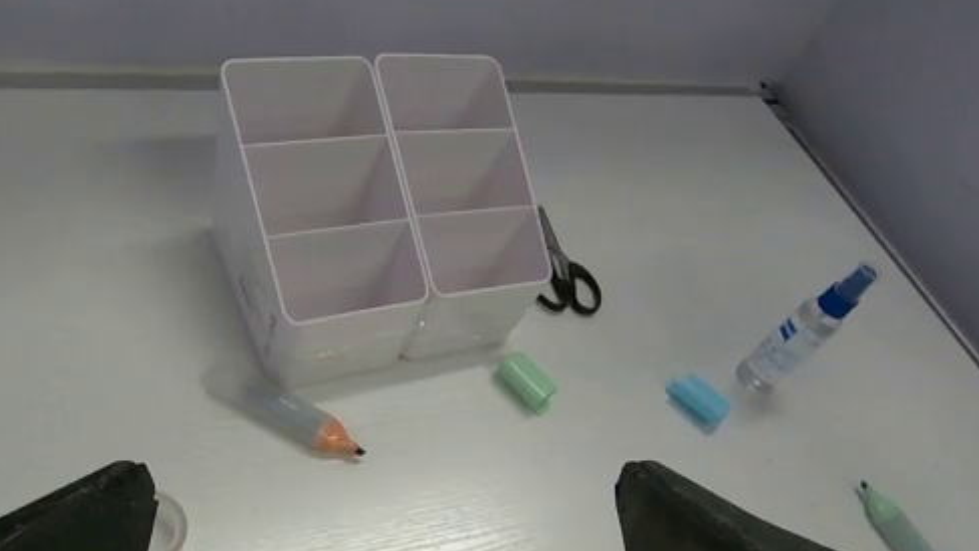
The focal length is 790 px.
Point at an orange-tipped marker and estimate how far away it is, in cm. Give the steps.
Pixel: (250, 393)
Endpoints: (212, 371), (363, 456)
Apparent size = sqrt((363 - 212)^2 + (456 - 371)^2) = 173 px
Physical size ≈ 10.7 cm
Distance = focal length * physical size / apparent size = 790 * 10.7 / 173 = 48.9 cm
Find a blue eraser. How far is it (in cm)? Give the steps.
Pixel: (692, 393)
Endpoints: (676, 378), (721, 419)
Apparent size = sqrt((721 - 676)^2 + (419 - 378)^2) = 61 px
Physical size ≈ 4.3 cm
Distance = focal length * physical size / apparent size = 790 * 4.3 / 61 = 55.7 cm
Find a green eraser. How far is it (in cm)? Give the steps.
Pixel: (525, 379)
Endpoints: (504, 357), (550, 403)
Apparent size = sqrt((550 - 504)^2 + (403 - 357)^2) = 65 px
Physical size ≈ 4.4 cm
Distance = focal length * physical size / apparent size = 790 * 4.4 / 65 = 53.5 cm
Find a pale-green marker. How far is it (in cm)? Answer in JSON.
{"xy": [901, 537], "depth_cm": 56.6}
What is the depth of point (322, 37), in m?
0.674
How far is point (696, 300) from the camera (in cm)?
66.0
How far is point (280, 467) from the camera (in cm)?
46.4
